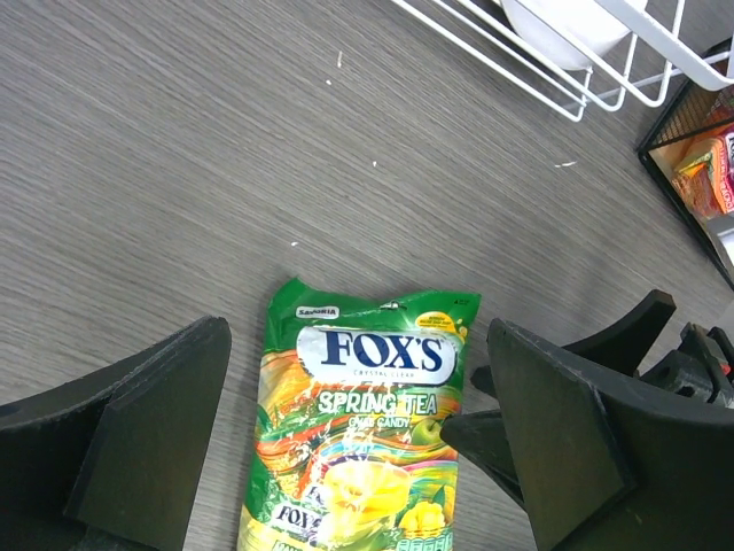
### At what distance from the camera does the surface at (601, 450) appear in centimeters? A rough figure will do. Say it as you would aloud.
eight centimetres

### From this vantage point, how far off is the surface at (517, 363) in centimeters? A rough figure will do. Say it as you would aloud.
twelve centimetres

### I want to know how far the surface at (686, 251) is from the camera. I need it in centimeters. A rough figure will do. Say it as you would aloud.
thirty-nine centimetres

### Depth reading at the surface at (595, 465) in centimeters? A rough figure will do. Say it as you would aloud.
eight centimetres

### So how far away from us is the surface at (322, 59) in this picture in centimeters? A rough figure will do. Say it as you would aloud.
twenty-seven centimetres

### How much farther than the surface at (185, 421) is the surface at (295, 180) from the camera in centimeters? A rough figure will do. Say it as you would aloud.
fourteen centimetres

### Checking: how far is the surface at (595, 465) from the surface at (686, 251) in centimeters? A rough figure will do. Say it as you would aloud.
thirty-nine centimetres

